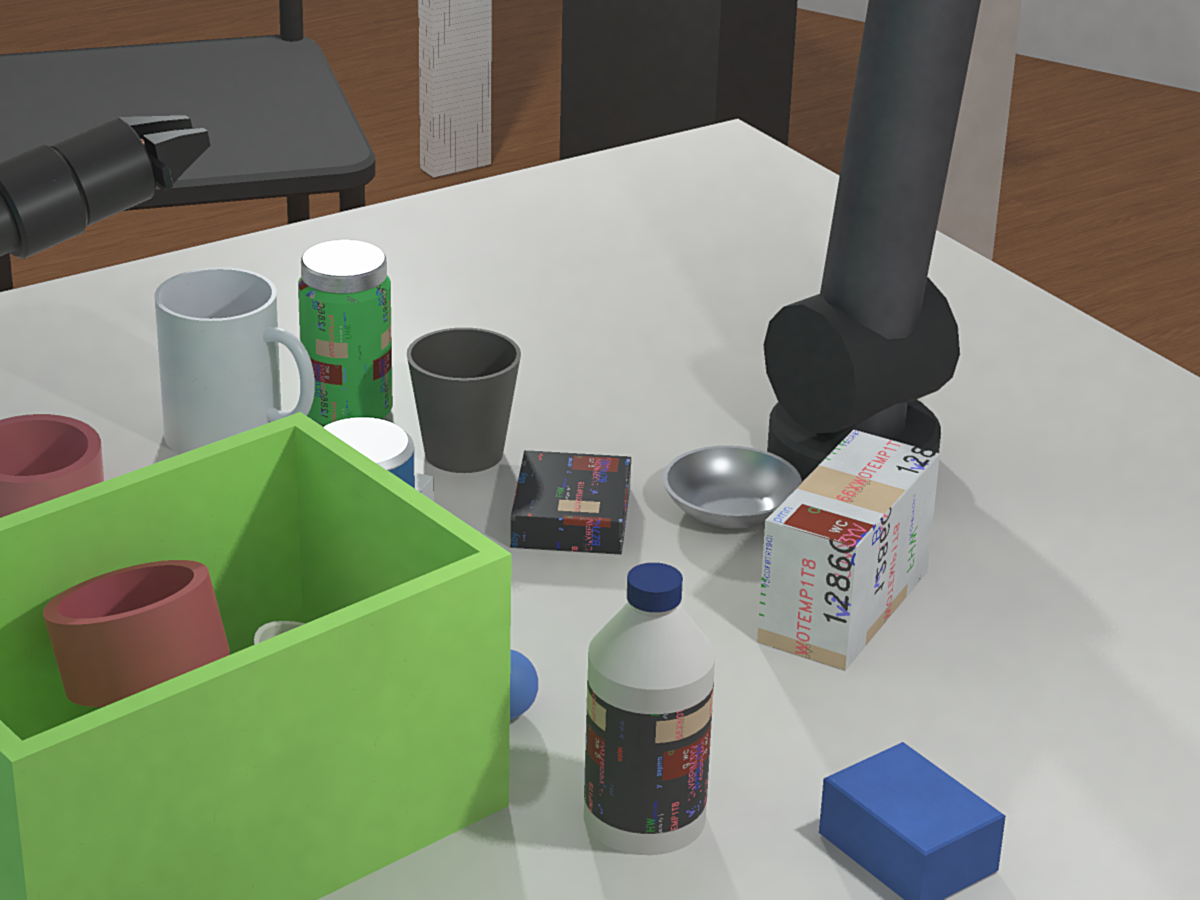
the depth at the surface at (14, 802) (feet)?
Looks like 3.9 ft.
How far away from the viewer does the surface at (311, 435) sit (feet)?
That's 4.8 ft.
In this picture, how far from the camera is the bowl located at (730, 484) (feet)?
Depth: 5.7 ft.
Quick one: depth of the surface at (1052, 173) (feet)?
Roughly 12.7 ft from the viewpoint.
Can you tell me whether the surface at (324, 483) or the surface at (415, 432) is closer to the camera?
That would be the surface at (324, 483).
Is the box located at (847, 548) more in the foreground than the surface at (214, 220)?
yes
